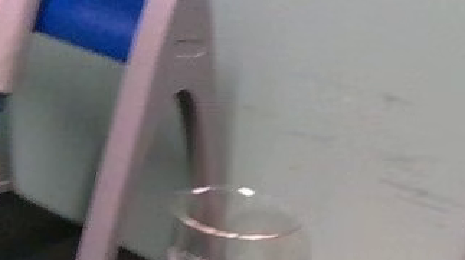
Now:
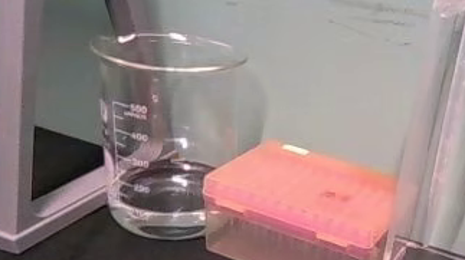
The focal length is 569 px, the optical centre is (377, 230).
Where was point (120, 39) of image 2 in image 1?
[195, 190]
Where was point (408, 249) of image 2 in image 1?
out of view
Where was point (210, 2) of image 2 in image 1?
[276, 164]
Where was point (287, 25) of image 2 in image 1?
[339, 193]
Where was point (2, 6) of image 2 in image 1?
[108, 171]
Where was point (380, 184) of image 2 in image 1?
out of view
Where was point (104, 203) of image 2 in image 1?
out of view
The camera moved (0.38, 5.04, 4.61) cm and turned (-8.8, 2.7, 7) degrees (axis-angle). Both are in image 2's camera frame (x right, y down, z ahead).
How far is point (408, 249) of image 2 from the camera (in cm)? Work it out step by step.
In image 1: out of view, so can't triangulate
Depth by eye ≈ 41.5 cm
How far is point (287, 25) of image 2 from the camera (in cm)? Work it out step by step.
In image 1: (339, 193)
Lens distortion: small
With the camera's turn undone = (339, 193) rotated by (8.8, -2.7, -7) degrees = (301, 110)
Disparity in y = 110 − 25 = 85 px
Pixels from centre = 110 − 230 = -120 px
Depth = (focal length × move down − pixels from centre × move ahead) ÷ disparity = (569 × 5.04 − (-120) × 4.61) ÷ 85 = (2867.76 − (-553.2)) ÷ 85 = 3420.96 ÷ 85 = 40.2 cm
